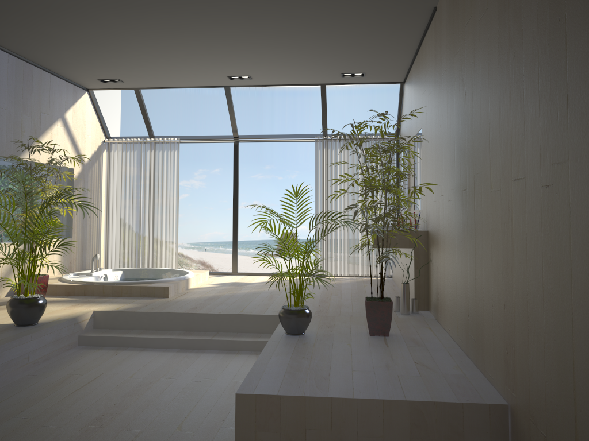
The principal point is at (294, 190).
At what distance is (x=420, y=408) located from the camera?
251 centimetres

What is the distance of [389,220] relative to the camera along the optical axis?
24.4 ft

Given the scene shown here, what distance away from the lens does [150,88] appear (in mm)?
7346

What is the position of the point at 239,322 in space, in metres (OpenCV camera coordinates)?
(-0.51, 1.23, 4.70)

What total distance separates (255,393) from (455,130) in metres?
2.29

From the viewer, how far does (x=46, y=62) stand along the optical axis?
20.2 feet

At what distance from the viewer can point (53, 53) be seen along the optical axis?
5797mm

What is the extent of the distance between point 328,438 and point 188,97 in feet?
53.4

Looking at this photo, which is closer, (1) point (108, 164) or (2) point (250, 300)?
(2) point (250, 300)

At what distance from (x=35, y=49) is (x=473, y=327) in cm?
529

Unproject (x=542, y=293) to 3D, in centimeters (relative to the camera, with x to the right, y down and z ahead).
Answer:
(100, 42, 206)

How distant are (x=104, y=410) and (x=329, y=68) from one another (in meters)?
4.64

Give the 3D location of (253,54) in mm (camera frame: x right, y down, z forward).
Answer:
(-469, -1551, 5809)

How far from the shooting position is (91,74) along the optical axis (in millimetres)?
6692

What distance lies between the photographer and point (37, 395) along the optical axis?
10.9 ft

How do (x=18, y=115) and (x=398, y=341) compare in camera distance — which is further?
(x=18, y=115)

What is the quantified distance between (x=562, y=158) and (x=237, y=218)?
20.5 feet

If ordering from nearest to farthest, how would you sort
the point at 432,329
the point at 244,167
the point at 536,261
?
the point at 536,261 < the point at 432,329 < the point at 244,167

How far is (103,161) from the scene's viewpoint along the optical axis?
26.0 feet

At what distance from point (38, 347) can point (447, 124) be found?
365 centimetres

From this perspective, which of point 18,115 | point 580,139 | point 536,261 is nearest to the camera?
point 580,139

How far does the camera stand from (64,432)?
9.02 feet

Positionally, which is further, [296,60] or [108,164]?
[108,164]
